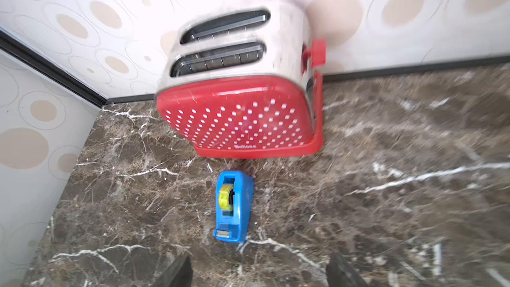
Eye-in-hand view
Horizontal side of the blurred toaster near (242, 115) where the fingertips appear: right
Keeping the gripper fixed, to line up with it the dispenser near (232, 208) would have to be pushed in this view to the right.
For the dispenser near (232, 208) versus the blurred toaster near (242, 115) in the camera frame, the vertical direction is down.
